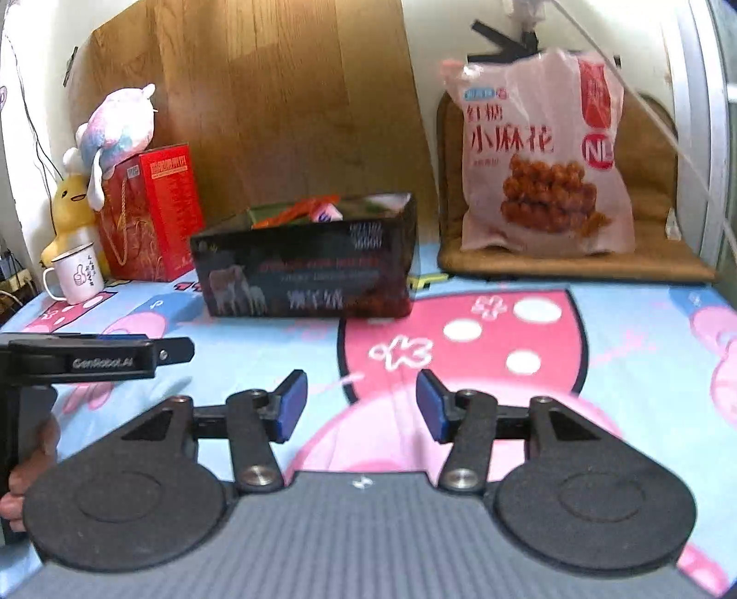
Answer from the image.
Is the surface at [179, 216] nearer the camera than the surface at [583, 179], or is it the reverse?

the surface at [583, 179]

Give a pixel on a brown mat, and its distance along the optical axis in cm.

[552, 266], 29.6 centimetres

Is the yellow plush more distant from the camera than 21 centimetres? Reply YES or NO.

YES

